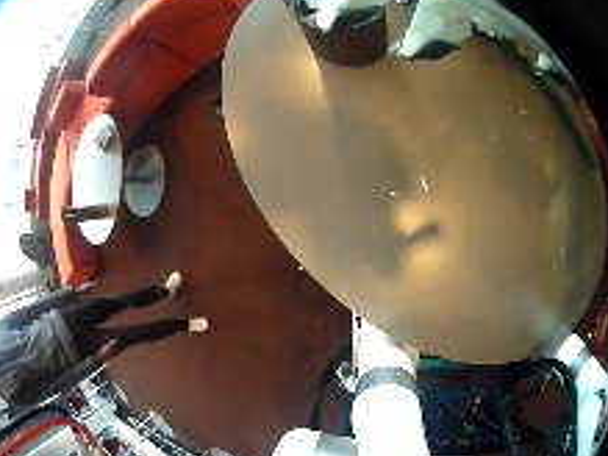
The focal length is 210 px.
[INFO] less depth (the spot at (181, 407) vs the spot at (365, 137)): spot at (365, 137)
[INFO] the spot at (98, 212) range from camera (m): 0.851
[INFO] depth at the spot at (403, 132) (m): 0.271
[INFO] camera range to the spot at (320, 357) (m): 1.078
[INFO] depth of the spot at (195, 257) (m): 1.287
